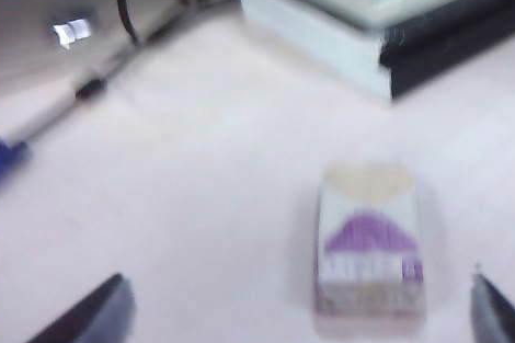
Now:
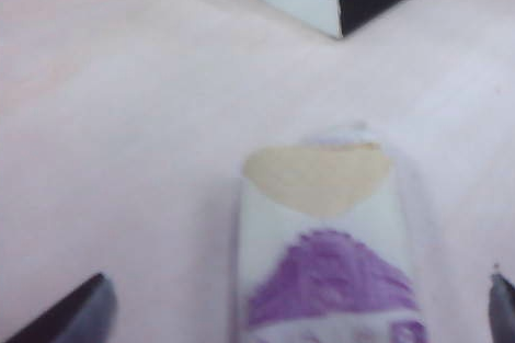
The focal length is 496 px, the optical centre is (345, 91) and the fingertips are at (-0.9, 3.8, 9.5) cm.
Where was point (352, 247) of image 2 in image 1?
[384, 219]
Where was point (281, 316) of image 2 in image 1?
[342, 249]
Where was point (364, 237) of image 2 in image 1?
[391, 215]
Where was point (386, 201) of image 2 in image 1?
[407, 198]
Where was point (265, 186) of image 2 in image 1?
[336, 184]
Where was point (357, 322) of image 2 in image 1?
[383, 255]
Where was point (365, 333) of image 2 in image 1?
[387, 261]
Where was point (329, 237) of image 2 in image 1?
[371, 213]
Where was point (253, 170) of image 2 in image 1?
[330, 176]
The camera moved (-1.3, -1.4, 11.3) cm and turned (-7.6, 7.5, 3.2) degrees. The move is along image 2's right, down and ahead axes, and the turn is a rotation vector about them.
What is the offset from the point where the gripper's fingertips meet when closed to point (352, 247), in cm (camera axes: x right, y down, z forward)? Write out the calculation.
Match in image 1: (384, 219)
Lens distortion: small
With the camera's turn undone = (384, 219) rotated by (7.6, -7.5, -3.2) degrees = (324, 150)
Disparity in y = 150 - 247 = -97 px
Pixels from centre = 150 - 91 = 59 px
Depth = (focal length · move down - pixels from centre · move ahead) / disparity = (496 · (-1.4) - 59 · 11.3) / (-97) = (-694.4 - 666.7) / (-97) = -1361.1 / (-97) = 14.0 cm
Right of the camera = (x - centre x) · depth / focal length = (352 - 345) · 14.0 / 496 = 0.2 cm
Down from the camera = (y - centre y) · depth / focal length = (247 - 91) · 14.0 / 496 = 4.4 cm
Offset = (right, down, depth) - fingertips = (0.2, 4.4, 14.0) - (-0.9, 3.8, 9.5) = (1.1, 0.6, 4.5) cm
Between the fingers? no
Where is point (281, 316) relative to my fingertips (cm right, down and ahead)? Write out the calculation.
Match in image 1: (342, 249)
Lens distortion: small
With the camera's turn undone = (342, 249) rotated by (7.6, -7.5, -3.2) degrees = (285, 182)
Disparity in y = 182 - 316 = -134 px
Pixels from centre = 182 - 91 = 91 px
Depth = (focal length · move down - pixels from centre · move ahead) / disparity = (496 · (-1.4) - 91 · 11.3) / (-134) = (-694.4 - 1028.3) / (-134) = -1722.7 / (-134) = 12.9 cm
Right of the camera = (x - centre x) · depth / focal length = (281 - 345) · 12.9 / 496 = -1.7 cm
Down from the camera = (y - centre y) · depth / focal length = (316 - 91) · 12.9 / 496 = 5.9 cm
Offset = (right, down, depth) - fingertips = (-1.7, 5.9, 12.9) - (-0.9, 3.8, 9.5) = (-0.8, 2.1, 3.4) cm
Between the fingers? no
